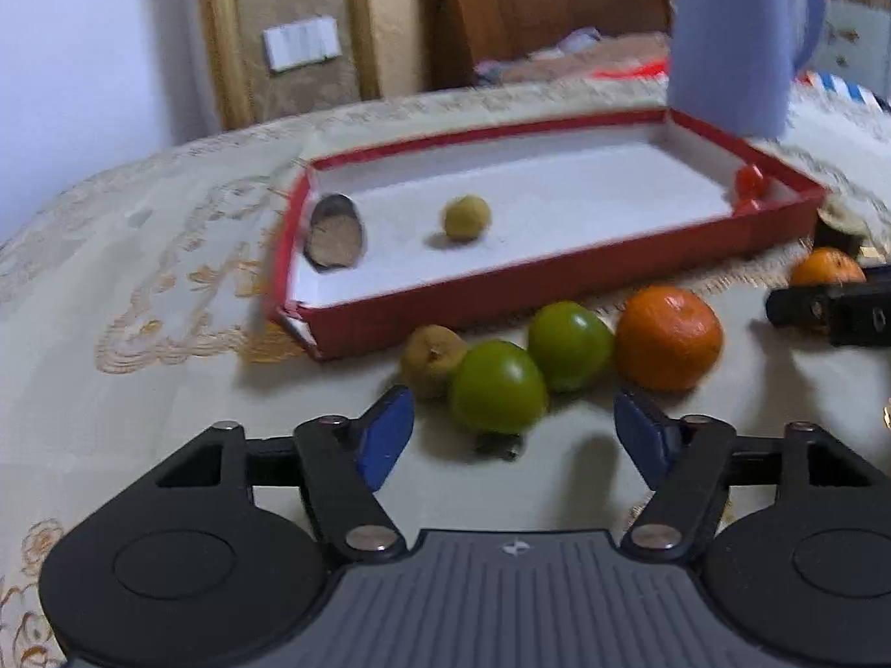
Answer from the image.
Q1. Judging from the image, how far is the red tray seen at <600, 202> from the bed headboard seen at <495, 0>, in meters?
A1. 1.189 m

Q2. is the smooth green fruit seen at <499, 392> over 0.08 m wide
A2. no

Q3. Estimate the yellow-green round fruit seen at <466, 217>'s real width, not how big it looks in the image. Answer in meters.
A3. 0.028 m

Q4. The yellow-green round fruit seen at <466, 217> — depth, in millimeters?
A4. 277 mm

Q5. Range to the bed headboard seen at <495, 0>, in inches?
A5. 48.7 in

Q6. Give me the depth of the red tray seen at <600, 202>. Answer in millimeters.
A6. 321 mm

